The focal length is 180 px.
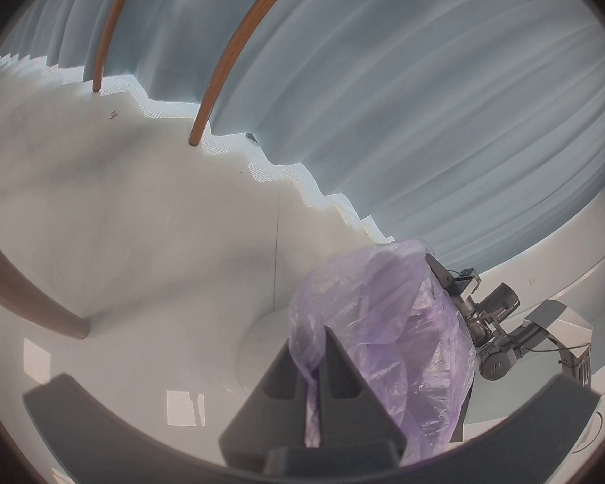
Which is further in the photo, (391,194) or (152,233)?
(391,194)

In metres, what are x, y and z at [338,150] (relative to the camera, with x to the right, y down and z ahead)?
(0.110, -0.278, 0.501)

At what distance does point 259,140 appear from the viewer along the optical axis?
45.8cm

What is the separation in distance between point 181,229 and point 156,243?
0.05 m

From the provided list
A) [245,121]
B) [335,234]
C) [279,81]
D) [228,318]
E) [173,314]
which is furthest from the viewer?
[335,234]

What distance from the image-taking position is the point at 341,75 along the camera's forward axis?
0.29m

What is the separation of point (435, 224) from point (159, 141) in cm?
110.4

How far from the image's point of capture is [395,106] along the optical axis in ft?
1.21

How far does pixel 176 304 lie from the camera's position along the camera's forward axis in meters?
0.23

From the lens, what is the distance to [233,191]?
1.272 feet

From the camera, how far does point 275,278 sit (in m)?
0.36

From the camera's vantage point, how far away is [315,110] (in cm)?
35.2

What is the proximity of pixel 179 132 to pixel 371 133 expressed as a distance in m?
0.51

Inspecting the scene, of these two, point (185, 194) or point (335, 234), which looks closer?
point (185, 194)

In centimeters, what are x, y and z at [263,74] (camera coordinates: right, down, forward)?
(-8.7, -35.8, 29.1)

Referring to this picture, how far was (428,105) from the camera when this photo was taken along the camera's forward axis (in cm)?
32.4

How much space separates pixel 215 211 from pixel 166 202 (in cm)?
9.5

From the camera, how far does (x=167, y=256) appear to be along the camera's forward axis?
0.24 metres

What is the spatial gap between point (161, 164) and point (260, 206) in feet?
0.78

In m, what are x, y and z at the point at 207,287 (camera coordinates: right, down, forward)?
(-0.153, 0.075, 0.268)

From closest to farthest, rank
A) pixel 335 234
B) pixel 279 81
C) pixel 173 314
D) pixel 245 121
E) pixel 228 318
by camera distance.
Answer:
pixel 173 314, pixel 228 318, pixel 279 81, pixel 245 121, pixel 335 234

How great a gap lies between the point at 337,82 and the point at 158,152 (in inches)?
16.14

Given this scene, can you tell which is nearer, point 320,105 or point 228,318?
point 228,318
